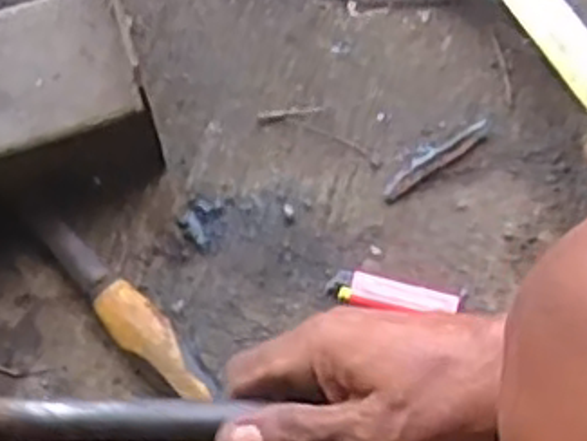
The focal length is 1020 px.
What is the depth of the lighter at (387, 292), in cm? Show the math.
Endpoints: (331, 284), (461, 309)
Physical size ~ 8.3 cm
Size in pixels = sqrt((461 - 331)**2 + (309 - 284)**2) = 132 px
Distance = focal length * physical size / size in pixels = 1020 * 8.3 / 132 = 64.1 cm
